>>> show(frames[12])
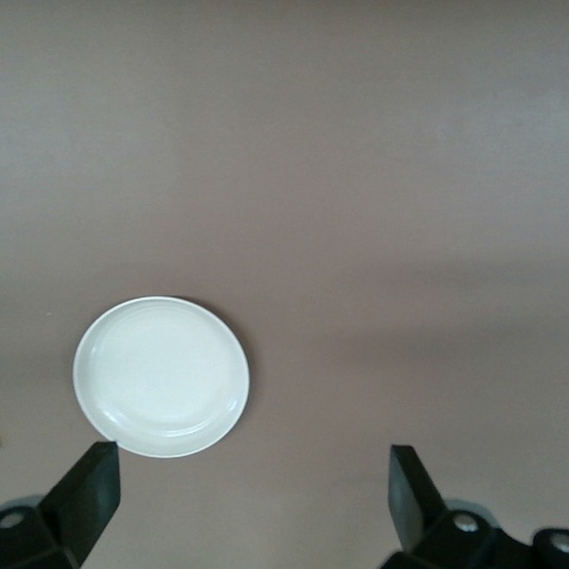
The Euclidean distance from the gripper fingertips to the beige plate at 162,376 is 41.3 centimeters.
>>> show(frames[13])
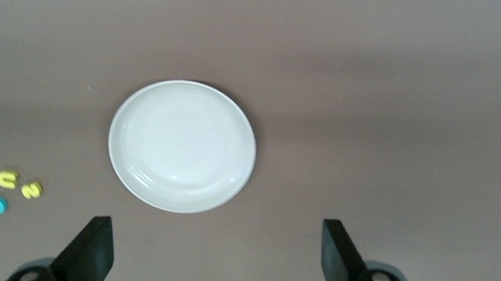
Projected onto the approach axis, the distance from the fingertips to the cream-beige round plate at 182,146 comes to 34.4 centimeters.
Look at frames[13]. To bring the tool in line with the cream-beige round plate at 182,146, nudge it left.
